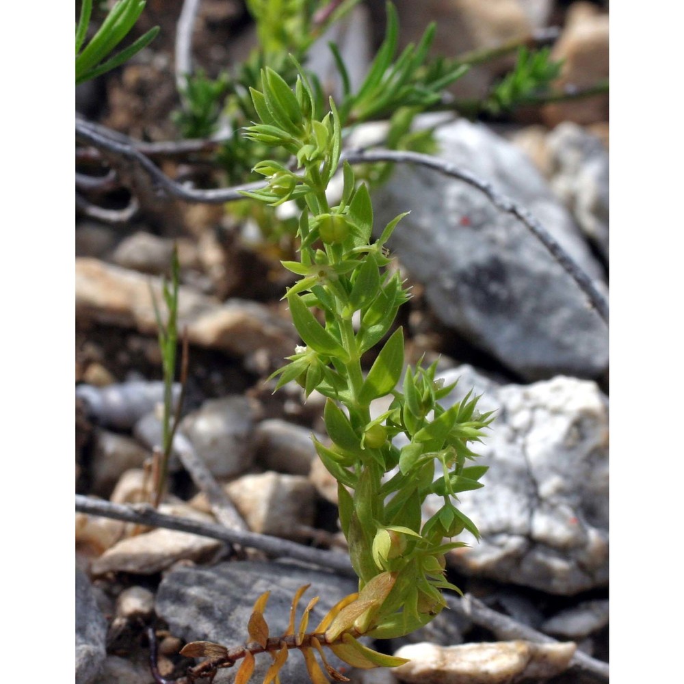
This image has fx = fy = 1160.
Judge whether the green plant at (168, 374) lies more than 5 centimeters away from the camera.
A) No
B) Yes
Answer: B) Yes
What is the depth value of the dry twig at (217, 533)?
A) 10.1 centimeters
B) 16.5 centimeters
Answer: A) 10.1 centimeters
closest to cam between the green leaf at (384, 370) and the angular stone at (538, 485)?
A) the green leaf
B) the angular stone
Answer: A) the green leaf
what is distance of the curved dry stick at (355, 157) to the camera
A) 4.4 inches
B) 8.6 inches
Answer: A) 4.4 inches
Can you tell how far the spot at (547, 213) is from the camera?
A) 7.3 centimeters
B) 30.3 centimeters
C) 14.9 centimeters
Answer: C) 14.9 centimeters
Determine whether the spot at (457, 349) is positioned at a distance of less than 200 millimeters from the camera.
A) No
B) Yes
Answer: B) Yes
